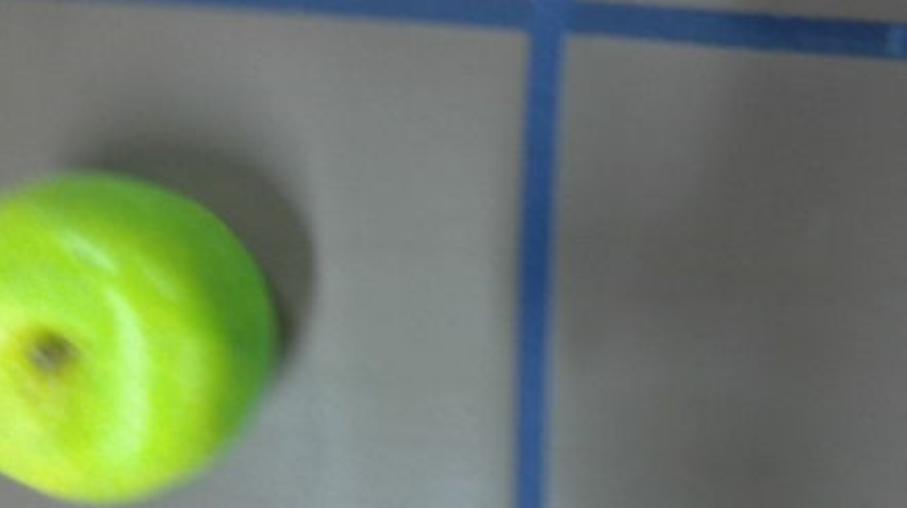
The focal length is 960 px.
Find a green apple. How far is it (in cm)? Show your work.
Pixel: (102, 323)
Endpoints: (21, 479), (165, 191)
Span in pixels = sqrt((165 - 21)^2 + (479 - 191)^2) = 322 px
True span: about 8.3 cm
Depth = focal length * true span / span in pixels = 960 * 8.3 / 322 = 24.7 cm
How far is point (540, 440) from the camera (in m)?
0.284
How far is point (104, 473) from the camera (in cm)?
24.6
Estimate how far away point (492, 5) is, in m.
0.266
